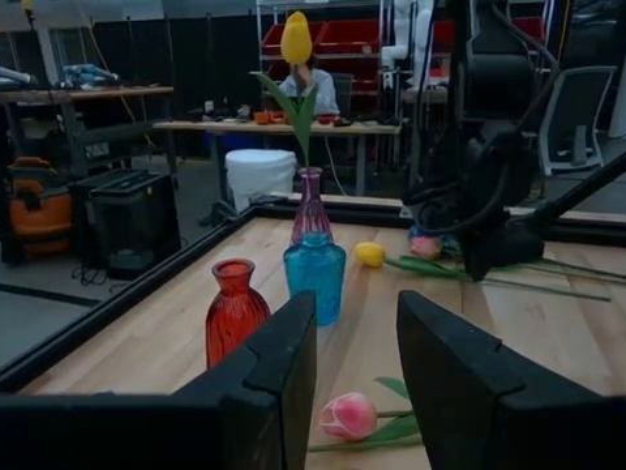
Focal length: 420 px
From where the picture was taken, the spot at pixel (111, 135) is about 3.520 m away.
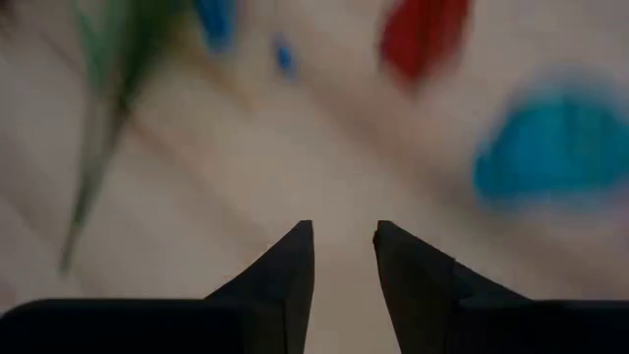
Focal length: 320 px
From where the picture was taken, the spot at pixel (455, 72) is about 0.265 m away.
